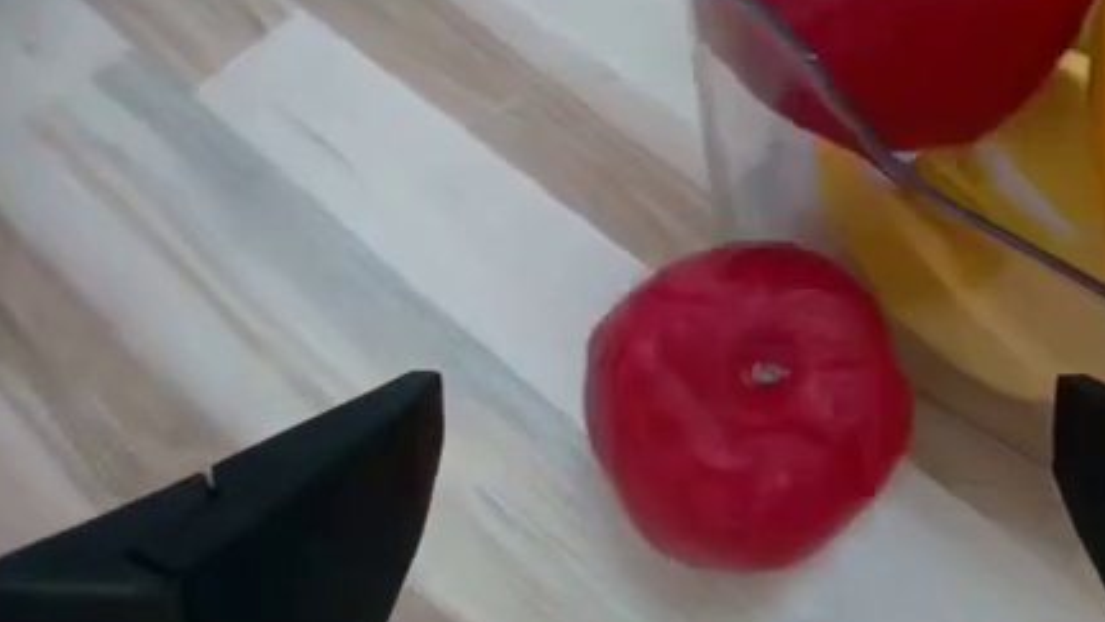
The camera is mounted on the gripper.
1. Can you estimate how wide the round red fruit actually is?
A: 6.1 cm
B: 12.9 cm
A
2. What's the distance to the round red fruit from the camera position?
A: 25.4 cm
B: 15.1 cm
B
